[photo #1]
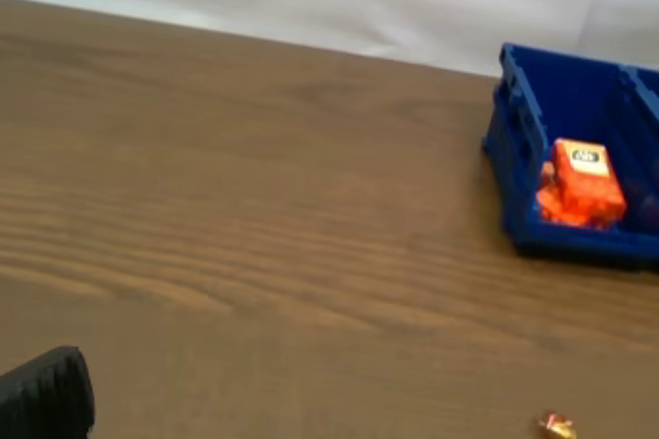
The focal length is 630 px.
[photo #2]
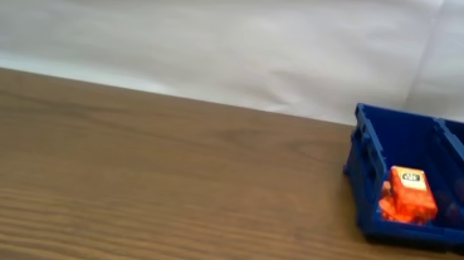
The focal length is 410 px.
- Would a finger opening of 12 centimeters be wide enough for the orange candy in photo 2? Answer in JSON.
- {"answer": true}
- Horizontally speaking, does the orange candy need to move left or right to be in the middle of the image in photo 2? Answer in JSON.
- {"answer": "left"}
